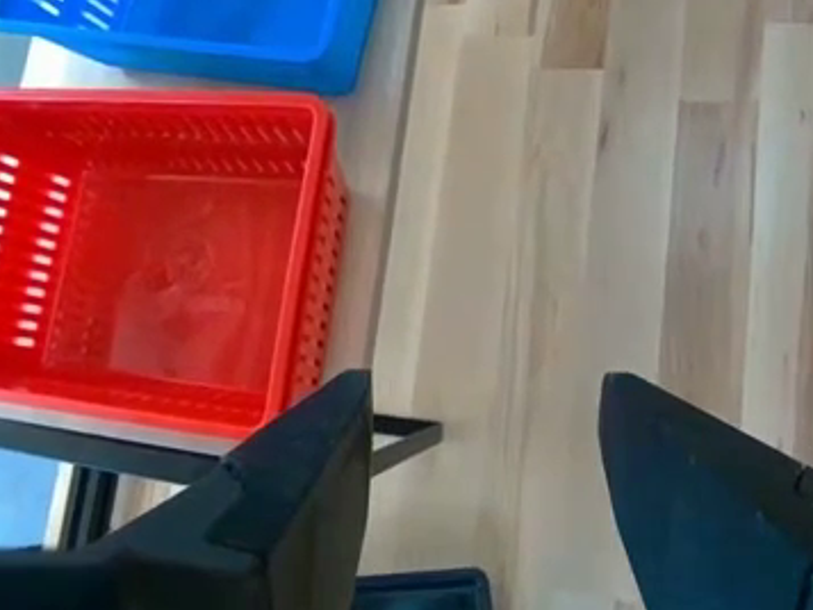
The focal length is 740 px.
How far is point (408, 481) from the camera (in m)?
0.42
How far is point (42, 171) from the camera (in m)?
0.31
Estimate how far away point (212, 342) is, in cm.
30.2
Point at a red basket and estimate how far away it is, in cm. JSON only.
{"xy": [121, 262], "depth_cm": 31.9}
